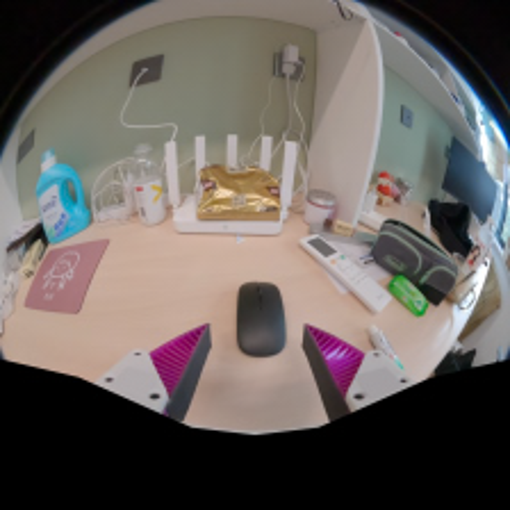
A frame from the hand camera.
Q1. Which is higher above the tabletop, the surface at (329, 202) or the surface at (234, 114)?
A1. the surface at (234, 114)

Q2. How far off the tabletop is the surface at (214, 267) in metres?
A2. 0.000 metres

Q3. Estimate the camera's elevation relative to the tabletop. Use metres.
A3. 0.222 metres

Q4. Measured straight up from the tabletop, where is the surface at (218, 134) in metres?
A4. 0.178 metres

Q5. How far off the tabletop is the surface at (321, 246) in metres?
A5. 0.020 metres

